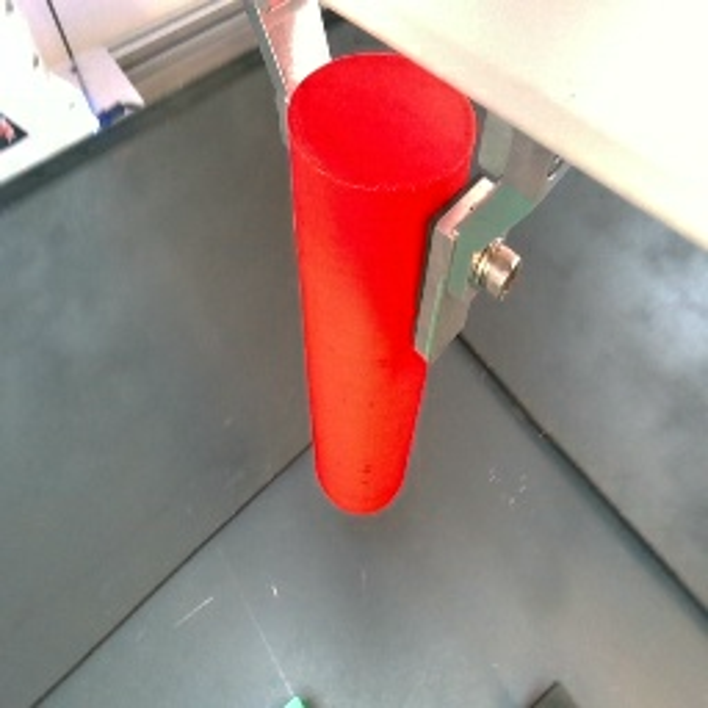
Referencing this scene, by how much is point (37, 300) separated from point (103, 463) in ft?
0.285

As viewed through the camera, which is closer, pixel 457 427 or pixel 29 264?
pixel 29 264

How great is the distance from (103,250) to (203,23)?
1.791 feet

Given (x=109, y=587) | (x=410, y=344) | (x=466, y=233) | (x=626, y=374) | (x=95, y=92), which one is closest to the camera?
(x=466, y=233)

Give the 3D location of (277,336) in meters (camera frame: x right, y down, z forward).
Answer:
(-0.052, -0.012, 0.334)

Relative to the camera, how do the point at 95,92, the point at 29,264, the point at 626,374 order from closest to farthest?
the point at 29,264 < the point at 626,374 < the point at 95,92

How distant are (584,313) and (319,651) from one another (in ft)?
0.915

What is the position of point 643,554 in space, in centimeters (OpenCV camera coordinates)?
(22.7, 11.3, 32.7)

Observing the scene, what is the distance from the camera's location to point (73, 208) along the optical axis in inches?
10.40

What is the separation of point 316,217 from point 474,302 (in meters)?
0.292

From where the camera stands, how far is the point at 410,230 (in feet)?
0.418

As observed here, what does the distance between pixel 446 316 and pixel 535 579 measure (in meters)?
0.252

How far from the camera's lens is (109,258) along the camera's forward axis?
276mm

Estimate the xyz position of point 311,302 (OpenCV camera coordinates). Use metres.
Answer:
(-0.013, -0.015, 0.158)

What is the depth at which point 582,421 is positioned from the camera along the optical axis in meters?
0.344

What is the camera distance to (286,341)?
1.107 ft

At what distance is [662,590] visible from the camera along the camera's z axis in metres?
0.316

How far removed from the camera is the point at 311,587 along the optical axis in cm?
31.7

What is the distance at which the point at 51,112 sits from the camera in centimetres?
38.1

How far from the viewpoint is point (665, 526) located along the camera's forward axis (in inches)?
12.35

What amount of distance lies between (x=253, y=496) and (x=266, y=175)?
0.183 m

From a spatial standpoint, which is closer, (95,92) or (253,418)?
(253,418)

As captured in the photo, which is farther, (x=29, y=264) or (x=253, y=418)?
(x=253, y=418)
